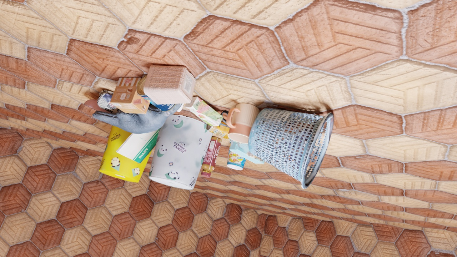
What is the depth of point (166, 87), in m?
0.872
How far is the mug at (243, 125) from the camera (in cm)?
101.7
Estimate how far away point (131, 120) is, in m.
1.112
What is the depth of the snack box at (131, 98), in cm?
105.7
